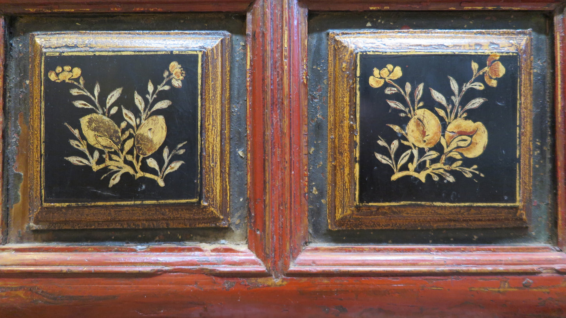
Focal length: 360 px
[request] Give me the range from the camera to the square inset panel at x=430, y=128.
[A] 54 cm
[B] 12 cm
[C] 25 cm
[reply] C
[request] 20 cm: is the square inset panel at x=430, y=128 wider than that?
[A] No
[B] Yes
[reply] A
